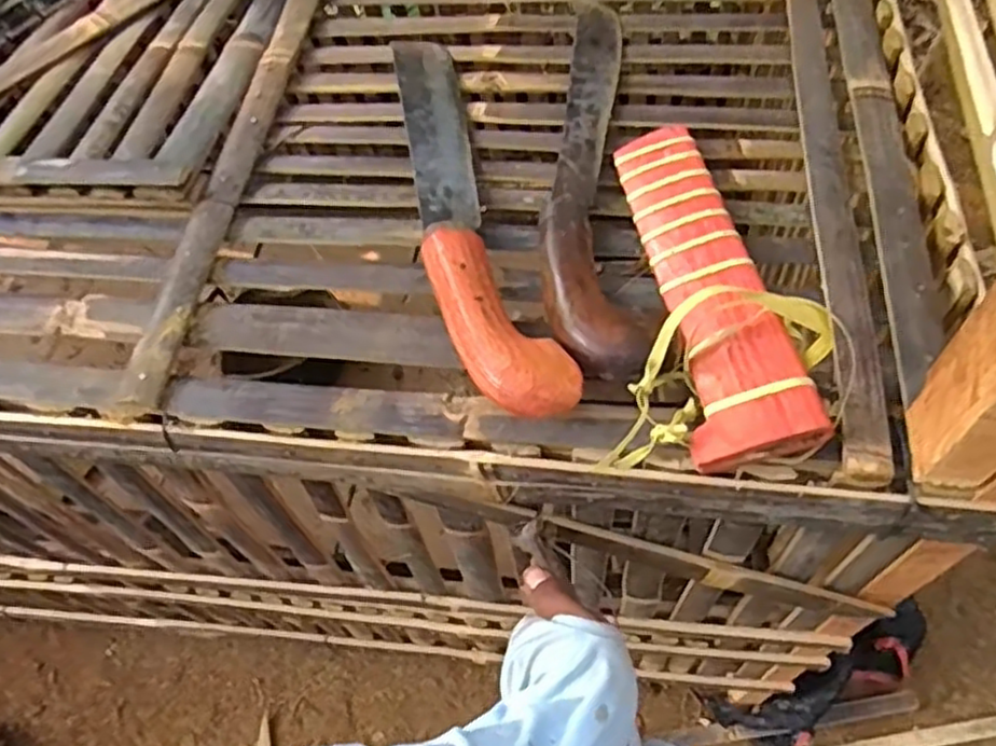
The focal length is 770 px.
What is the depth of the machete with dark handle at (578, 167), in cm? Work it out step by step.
Opposite edges: (580, 4), (625, 381)
Physical size ≈ 26.5 cm
Size in the image = √((625 - 580)² + (381 - 4)²) = 380 px
Depth = focal length × physical size / size in the image = 770 × 26.5 / 380 = 53.7 cm
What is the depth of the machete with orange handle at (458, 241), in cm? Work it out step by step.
Opposite edges: (393, 45), (546, 418)
Physical size ≈ 27.6 cm
Size in the image = √((546 - 393)² + (418 - 45)²) = 403 px
Depth = focal length × physical size / size in the image = 770 × 27.6 / 403 = 52.7 cm
